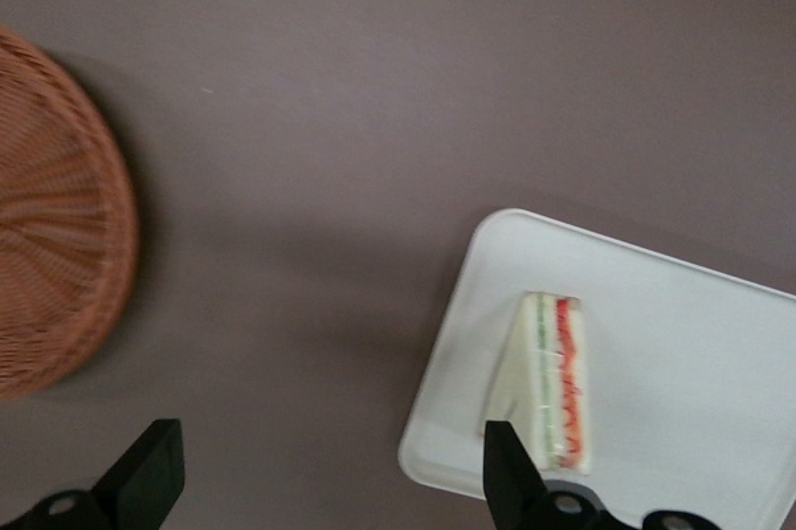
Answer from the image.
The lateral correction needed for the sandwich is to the right.
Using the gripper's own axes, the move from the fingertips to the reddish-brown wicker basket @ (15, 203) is 27.5 cm to the left, 5.8 cm up and 26.0 cm forward.
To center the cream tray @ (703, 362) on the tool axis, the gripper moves 30.7 cm to the right and 8.5 cm down.
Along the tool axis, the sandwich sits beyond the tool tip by 20.9 cm.
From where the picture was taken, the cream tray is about 45.6 cm away.
